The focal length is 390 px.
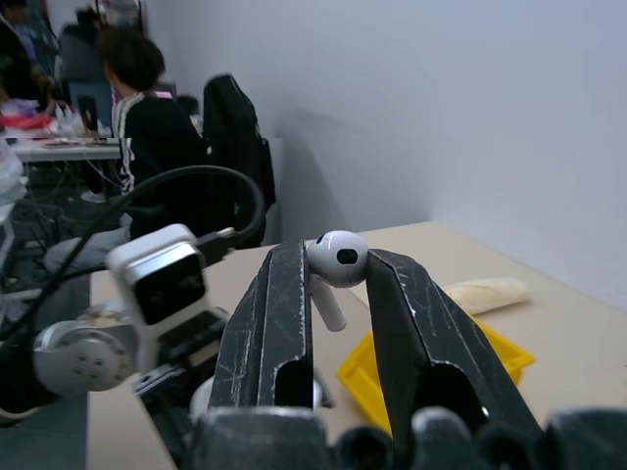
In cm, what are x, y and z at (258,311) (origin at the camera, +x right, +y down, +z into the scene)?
(-0.9, 1.4, 6.8)

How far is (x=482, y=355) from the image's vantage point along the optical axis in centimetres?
6.1

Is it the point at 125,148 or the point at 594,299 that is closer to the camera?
the point at 594,299

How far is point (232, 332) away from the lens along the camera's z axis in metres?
0.065

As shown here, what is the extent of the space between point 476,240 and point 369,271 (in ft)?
2.667

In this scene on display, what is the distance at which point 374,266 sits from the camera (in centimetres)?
9.2

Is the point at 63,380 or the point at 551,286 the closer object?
the point at 63,380

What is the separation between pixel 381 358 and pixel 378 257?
23 mm

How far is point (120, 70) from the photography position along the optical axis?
121.4 centimetres

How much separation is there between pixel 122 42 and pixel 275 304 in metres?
1.398

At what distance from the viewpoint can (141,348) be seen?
229mm

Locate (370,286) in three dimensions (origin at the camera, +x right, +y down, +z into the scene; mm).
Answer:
(15, 13, 95)

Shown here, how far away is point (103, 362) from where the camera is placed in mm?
280

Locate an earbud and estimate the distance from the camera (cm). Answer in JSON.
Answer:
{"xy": [336, 261], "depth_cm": 9.8}

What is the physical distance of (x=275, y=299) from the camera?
6.9 centimetres

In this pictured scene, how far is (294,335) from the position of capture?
0.062 meters

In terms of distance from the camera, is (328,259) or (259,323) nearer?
(259,323)
